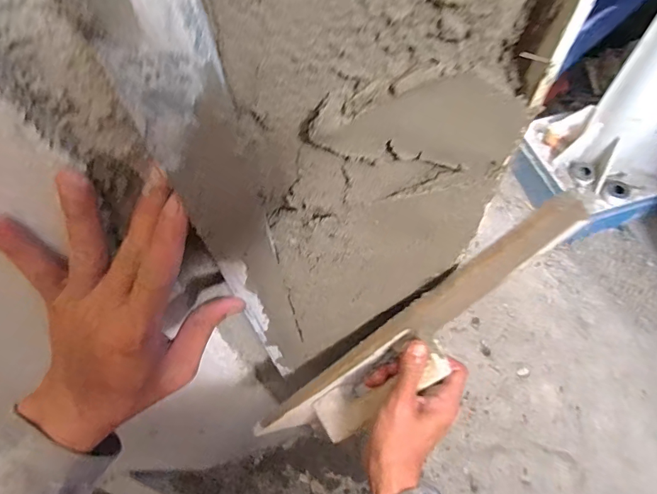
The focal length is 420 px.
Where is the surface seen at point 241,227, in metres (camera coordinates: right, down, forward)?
(-0.048, -0.011, 0.232)

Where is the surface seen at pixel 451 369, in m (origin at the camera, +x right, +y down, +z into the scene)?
(0.125, 0.124, 0.423)

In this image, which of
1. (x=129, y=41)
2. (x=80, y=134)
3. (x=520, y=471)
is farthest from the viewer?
(x=520, y=471)

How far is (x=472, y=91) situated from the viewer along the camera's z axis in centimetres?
19.8

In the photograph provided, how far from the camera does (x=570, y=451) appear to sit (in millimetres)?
1438

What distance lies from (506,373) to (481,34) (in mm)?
1617

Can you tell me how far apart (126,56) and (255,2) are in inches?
1.85

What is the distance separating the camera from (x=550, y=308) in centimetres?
171.8

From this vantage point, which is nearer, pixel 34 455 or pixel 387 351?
pixel 34 455

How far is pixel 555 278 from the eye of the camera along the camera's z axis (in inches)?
69.62

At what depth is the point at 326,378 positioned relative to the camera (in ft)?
1.468

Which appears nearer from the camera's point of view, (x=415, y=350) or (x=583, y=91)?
(x=415, y=350)

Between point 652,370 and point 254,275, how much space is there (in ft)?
6.044

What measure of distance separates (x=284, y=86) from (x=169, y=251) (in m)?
0.106

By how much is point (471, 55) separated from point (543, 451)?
1.610 metres

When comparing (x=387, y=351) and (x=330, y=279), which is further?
(x=387, y=351)

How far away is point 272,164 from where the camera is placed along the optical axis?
210 millimetres

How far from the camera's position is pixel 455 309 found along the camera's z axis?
0.411 meters

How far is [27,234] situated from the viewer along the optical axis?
232 mm

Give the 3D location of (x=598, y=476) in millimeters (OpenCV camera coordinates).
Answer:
(907, 768, 1400)

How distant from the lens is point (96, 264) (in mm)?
240

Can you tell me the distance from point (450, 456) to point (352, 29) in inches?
61.48

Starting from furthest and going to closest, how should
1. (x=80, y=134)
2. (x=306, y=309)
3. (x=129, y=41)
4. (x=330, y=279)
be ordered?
(x=306, y=309) > (x=330, y=279) > (x=80, y=134) > (x=129, y=41)
